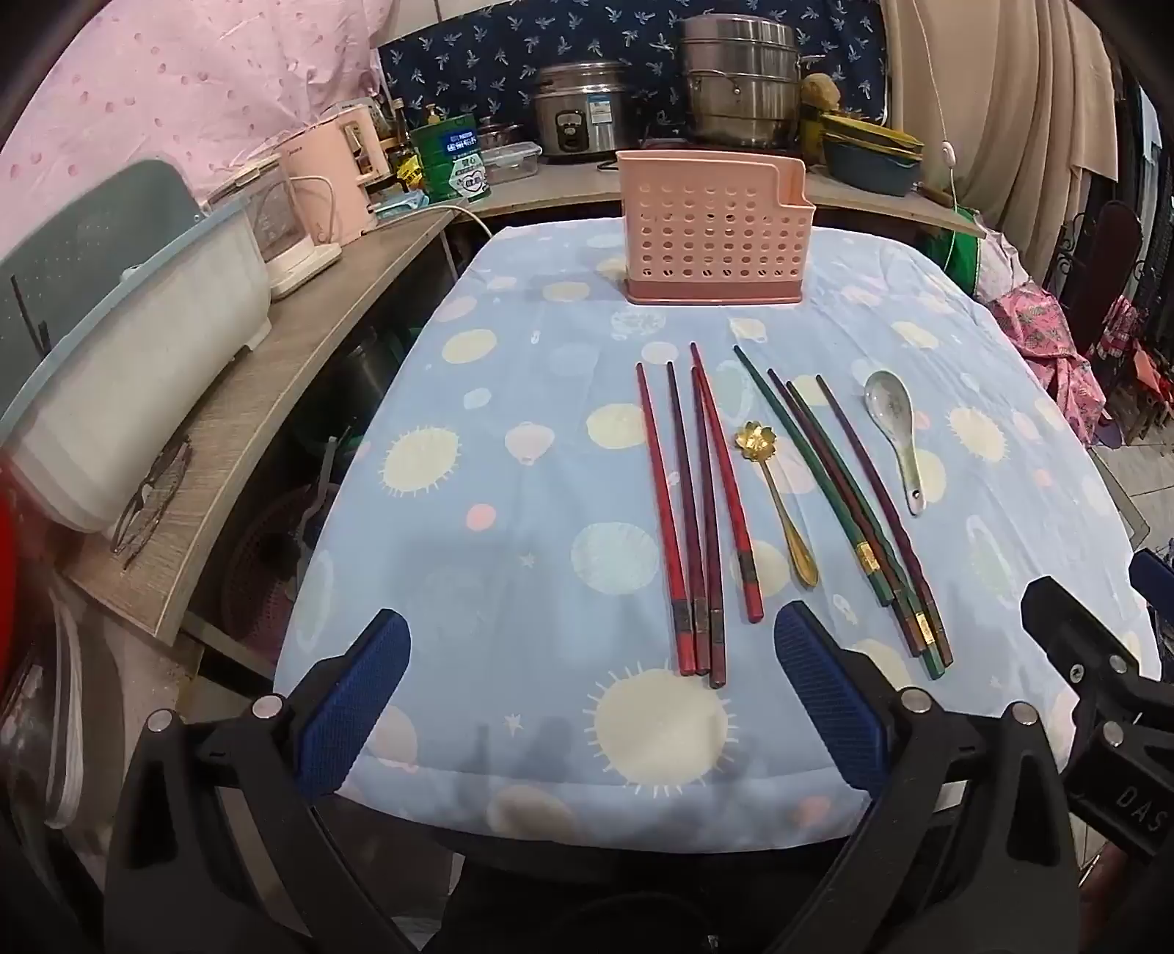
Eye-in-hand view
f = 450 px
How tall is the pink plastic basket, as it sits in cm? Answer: It stands 14.0 centimetres high.
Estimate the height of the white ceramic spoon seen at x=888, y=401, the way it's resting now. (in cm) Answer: It's 2.4 centimetres tall.
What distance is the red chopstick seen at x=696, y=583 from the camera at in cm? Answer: The depth is 22.9 centimetres.
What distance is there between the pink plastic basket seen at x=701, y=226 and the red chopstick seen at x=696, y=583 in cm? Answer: Close to 30.4 centimetres.
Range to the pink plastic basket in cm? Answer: The pink plastic basket sits about 34.7 centimetres away.
